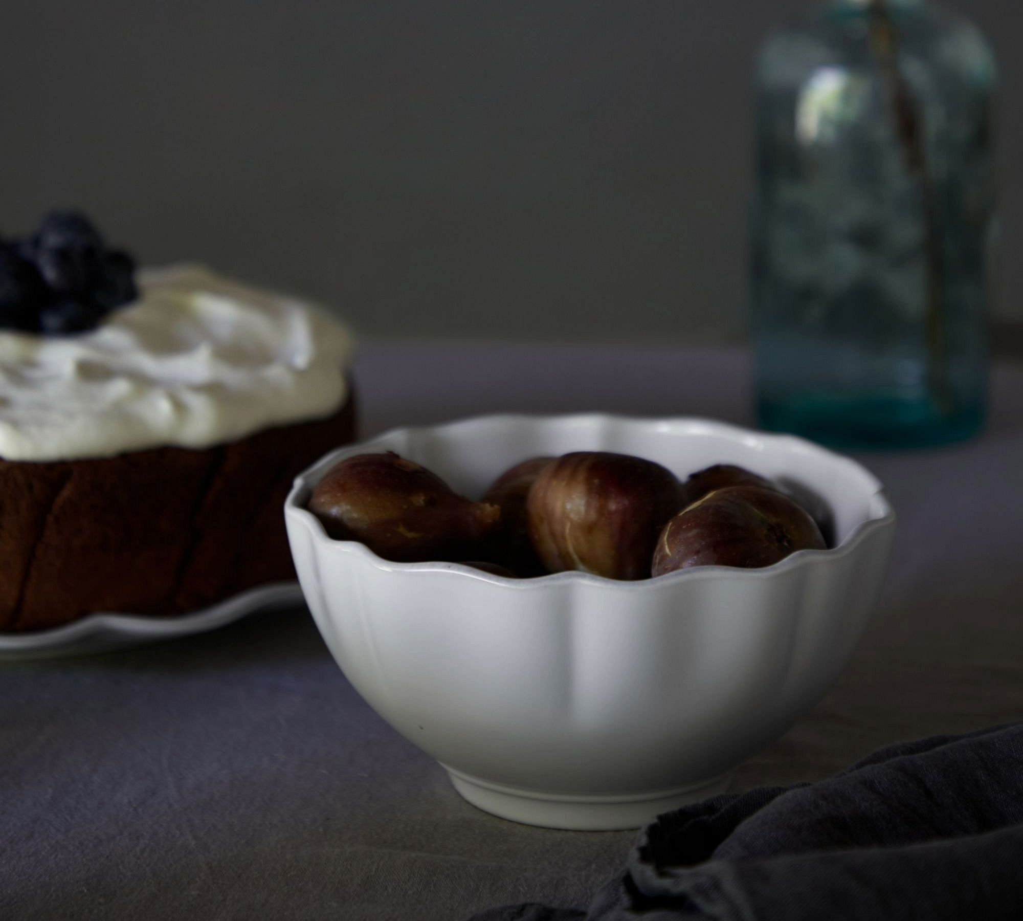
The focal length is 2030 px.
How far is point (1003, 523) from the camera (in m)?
0.69
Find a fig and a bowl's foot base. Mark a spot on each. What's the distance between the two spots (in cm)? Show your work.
Fig: pixel (399, 510), depth ≈ 48.3 cm
Bowl's foot base: pixel (581, 804), depth ≈ 47.2 cm
Difference in the image plane ≈ 8.1 cm
Depth difference = 48.3 − 47.2 = 1.1 cm
Straight-line distance = √(difference in the image plane² + depth difference²) = √(8.1² + 1.1²) = 8.2 cm
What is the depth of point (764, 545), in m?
0.46
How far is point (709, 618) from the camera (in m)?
0.44
